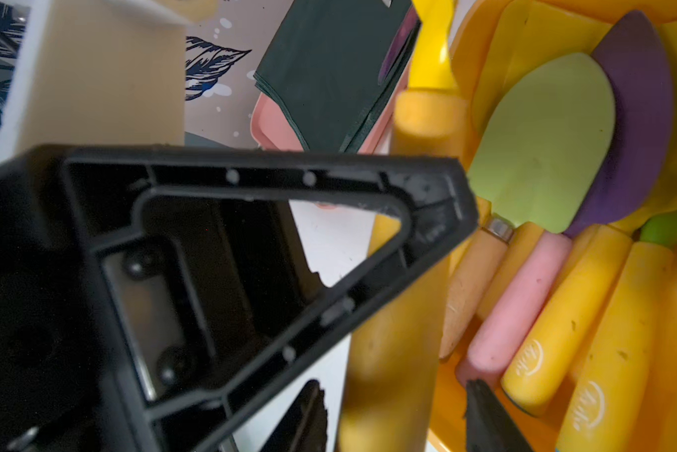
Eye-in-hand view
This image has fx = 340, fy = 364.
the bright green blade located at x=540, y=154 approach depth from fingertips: 128 mm
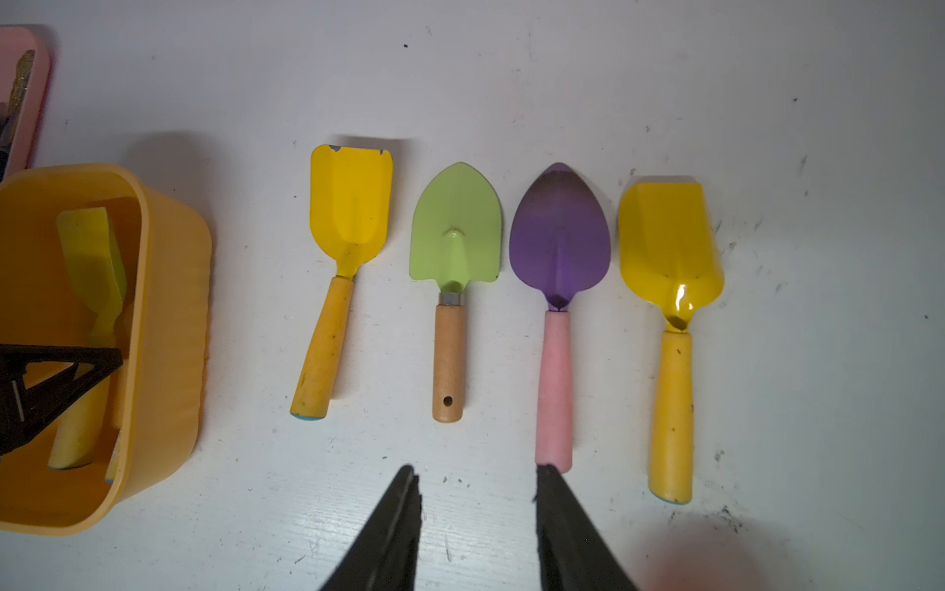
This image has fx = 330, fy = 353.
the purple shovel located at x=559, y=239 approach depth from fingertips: 165 mm
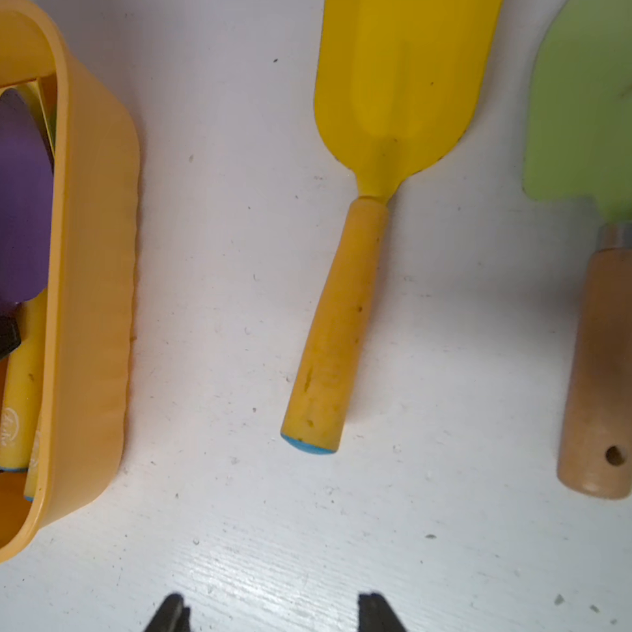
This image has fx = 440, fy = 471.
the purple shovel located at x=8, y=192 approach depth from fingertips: 176 mm
